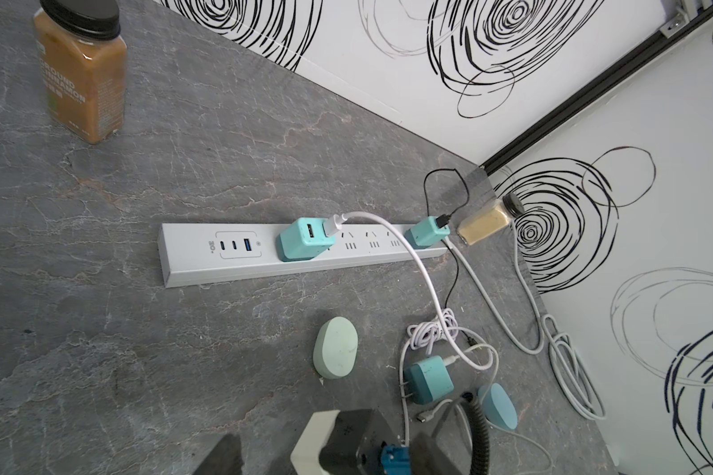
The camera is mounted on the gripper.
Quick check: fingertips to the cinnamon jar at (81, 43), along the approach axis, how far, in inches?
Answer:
7.4 inches more.
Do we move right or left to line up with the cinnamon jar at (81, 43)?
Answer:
The cinnamon jar at (81, 43)? left.
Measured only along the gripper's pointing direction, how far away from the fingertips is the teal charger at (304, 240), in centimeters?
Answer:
Close to 18.5 centimeters.
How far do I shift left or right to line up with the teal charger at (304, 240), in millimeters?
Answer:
Maybe 17 millimeters left.
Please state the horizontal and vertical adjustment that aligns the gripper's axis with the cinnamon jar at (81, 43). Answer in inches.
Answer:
Go 6.6 inches left and 5.0 inches up.
